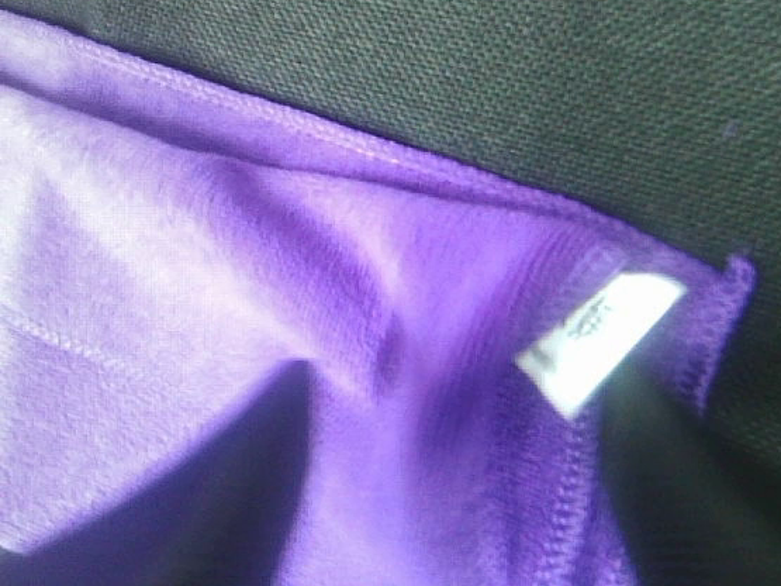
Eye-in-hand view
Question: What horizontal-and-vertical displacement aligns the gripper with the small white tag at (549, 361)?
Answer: Right 1.7 cm / up 0.6 cm

